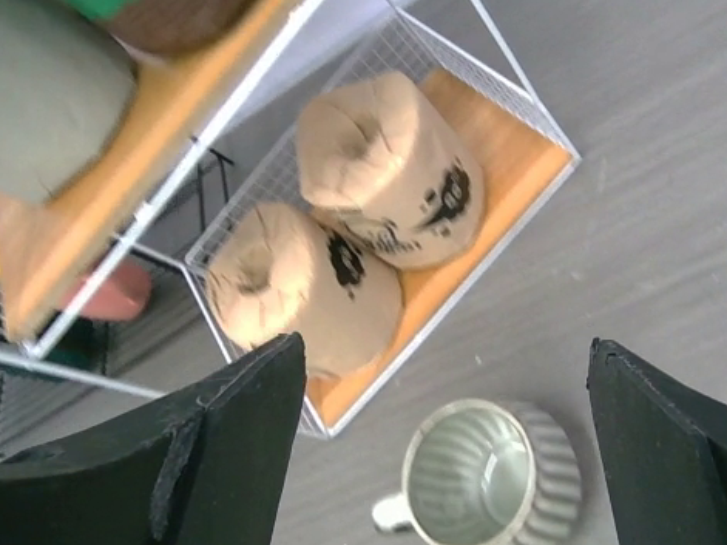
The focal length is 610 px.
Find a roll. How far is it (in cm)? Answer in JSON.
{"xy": [386, 169], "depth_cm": 37.9}
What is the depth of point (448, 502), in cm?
37.2
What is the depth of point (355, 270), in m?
0.432
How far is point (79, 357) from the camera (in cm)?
67.5
